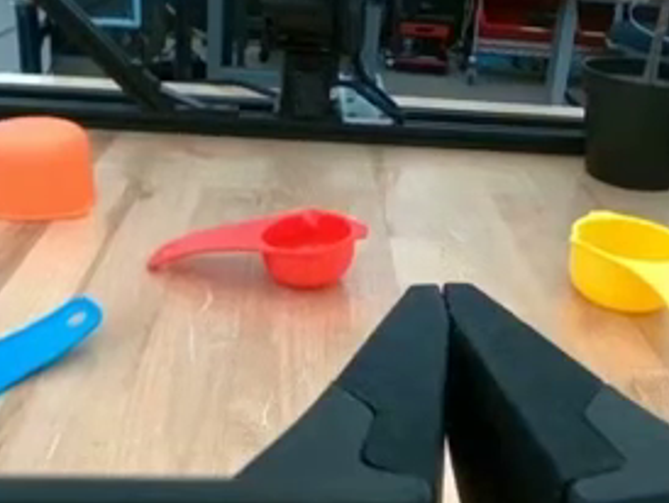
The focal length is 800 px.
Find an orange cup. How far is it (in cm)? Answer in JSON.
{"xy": [23, 172], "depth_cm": 52.0}
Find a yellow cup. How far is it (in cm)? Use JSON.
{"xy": [636, 274], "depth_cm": 45.0}
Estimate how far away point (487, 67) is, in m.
4.308
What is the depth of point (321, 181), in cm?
64.1
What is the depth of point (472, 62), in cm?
421.4
